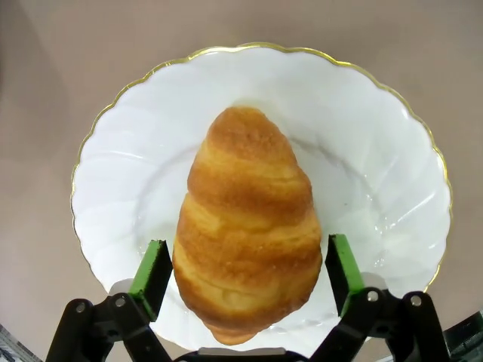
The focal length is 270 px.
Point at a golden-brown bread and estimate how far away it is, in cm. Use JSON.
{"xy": [245, 227], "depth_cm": 9.6}
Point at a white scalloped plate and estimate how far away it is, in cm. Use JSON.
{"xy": [377, 173], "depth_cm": 11.1}
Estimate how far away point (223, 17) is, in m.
0.10
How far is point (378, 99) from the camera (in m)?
0.10
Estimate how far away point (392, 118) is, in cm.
9.7
